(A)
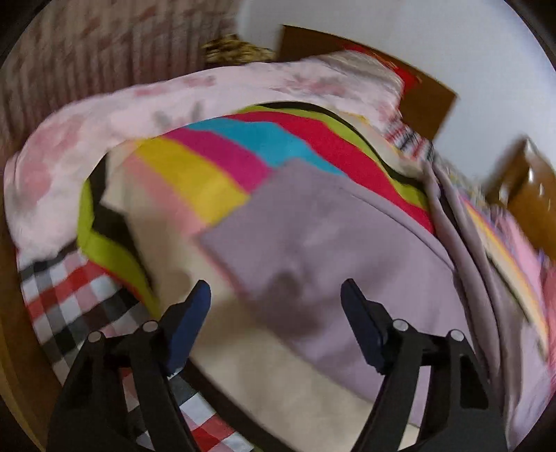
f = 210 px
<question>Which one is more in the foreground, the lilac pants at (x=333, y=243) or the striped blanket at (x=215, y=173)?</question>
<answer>the lilac pants</answer>
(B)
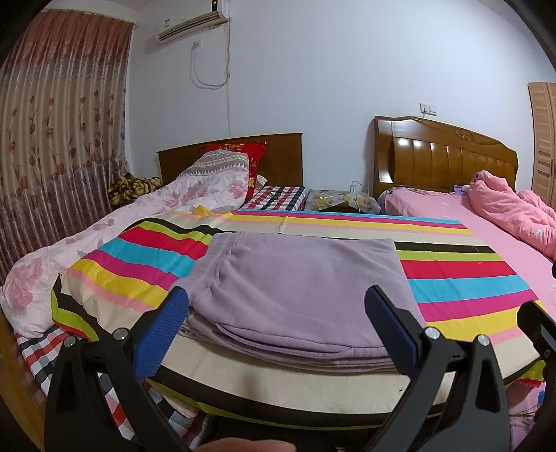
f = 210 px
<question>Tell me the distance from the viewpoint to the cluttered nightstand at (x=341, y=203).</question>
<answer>approximately 138.6 cm</answer>
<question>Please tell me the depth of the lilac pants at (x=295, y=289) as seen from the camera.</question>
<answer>approximately 26.4 cm</answer>
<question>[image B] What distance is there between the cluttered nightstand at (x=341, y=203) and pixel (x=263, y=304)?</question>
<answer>approximately 125.8 cm</answer>
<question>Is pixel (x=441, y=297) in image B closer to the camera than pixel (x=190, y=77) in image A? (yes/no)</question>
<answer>yes</answer>
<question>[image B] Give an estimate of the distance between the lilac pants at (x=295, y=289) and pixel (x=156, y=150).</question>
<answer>approximately 235.0 cm</answer>
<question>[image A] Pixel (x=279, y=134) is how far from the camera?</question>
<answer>approximately 23.6 cm</answer>
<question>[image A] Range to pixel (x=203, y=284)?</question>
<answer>approximately 10.5 cm</answer>
